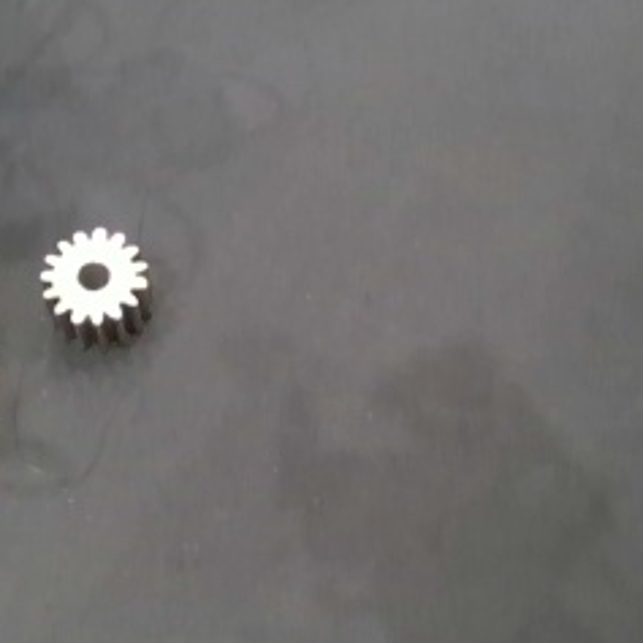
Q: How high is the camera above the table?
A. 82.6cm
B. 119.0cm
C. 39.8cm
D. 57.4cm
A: C.
